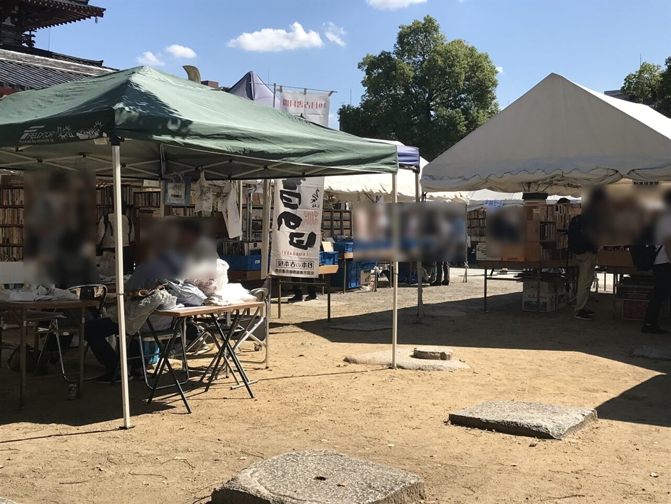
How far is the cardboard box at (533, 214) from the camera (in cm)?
1185.9
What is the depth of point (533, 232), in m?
11.61
